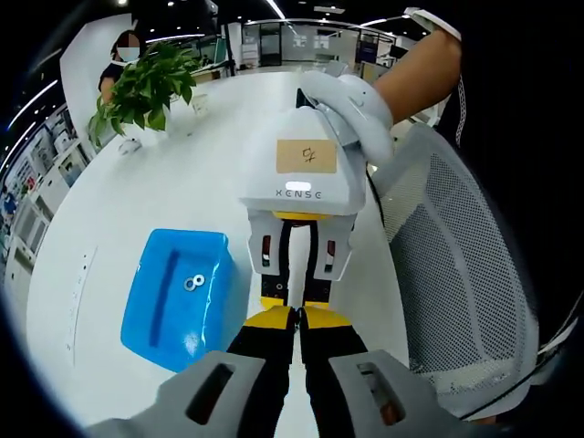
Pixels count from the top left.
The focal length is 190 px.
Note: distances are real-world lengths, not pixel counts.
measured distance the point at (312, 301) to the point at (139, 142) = 738 mm
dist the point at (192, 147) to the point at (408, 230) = 552 mm
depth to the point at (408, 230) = 308 mm
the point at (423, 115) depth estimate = 1395 mm
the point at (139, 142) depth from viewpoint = 473 mm
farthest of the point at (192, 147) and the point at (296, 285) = The point at (192, 147)
